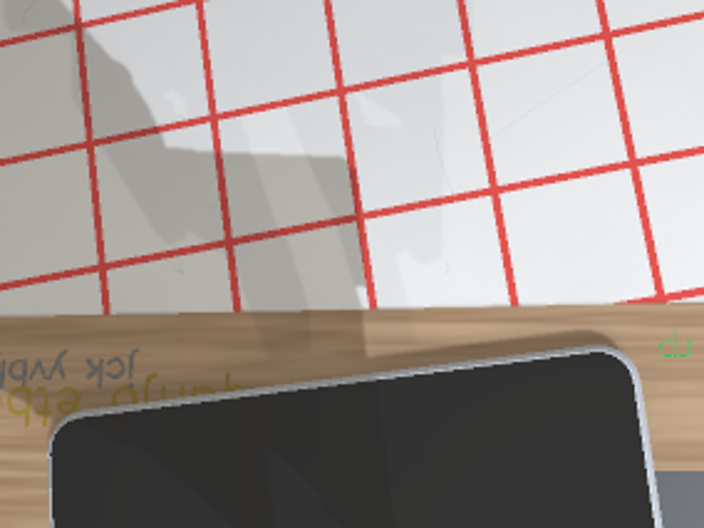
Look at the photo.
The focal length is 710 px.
The photo places the point at <90, 182> at a depth of 22.0 cm.
Out of the point at <73, 313> and the point at <497, 360>, closest to the camera is the point at <497, 360>.
From the point at <497, 360> to the point at <33, 199> it is 14.1 cm.
The point at <33, 199> lies at roughly 22.2 cm from the camera.
Taking depth into account, the point at <73, 313> and the point at <90, 182> are 3.8 cm apart.
